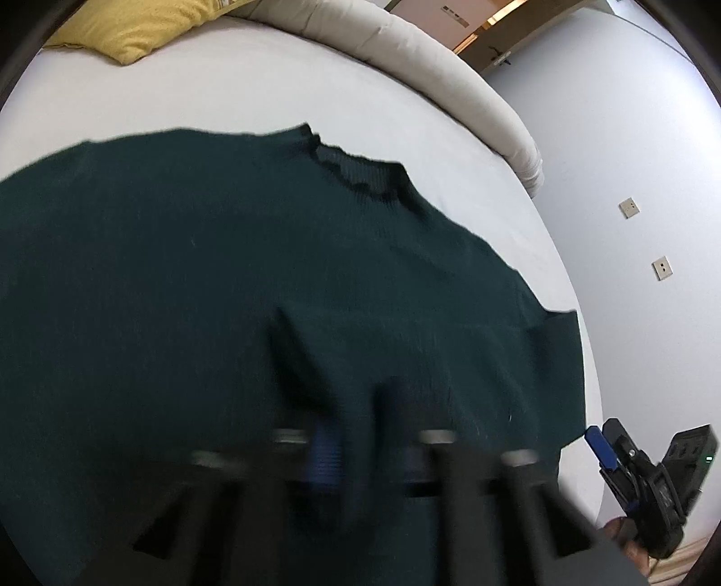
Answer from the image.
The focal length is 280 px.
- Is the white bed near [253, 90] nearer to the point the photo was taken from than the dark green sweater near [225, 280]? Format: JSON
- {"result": false}
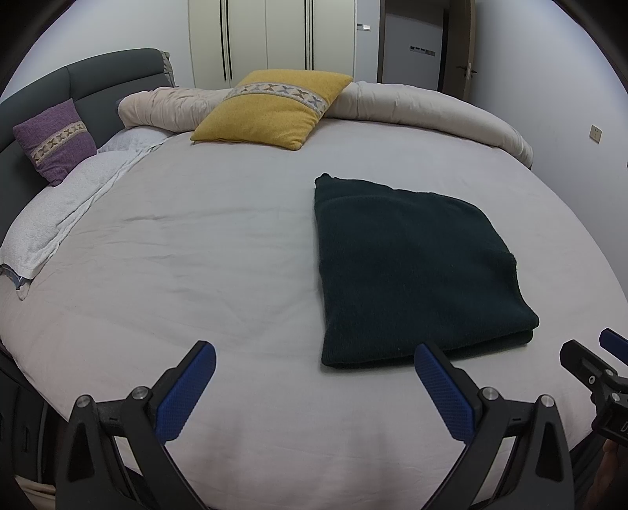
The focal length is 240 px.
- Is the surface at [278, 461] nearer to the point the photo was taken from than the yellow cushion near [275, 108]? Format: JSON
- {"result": true}
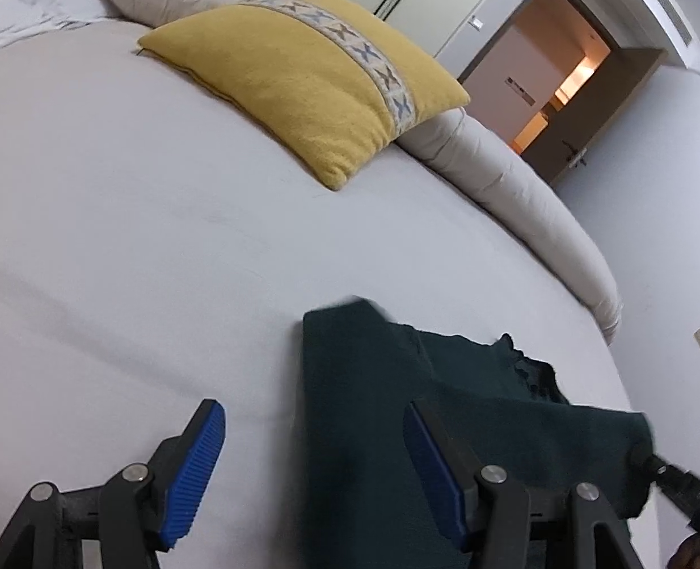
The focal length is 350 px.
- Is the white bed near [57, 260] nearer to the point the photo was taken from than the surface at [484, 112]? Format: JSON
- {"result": true}
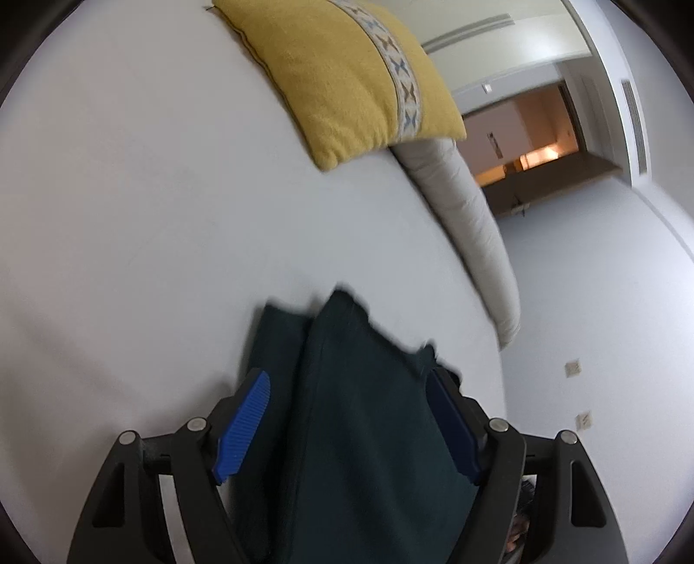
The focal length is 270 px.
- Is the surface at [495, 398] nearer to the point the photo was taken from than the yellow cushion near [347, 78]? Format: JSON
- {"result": false}
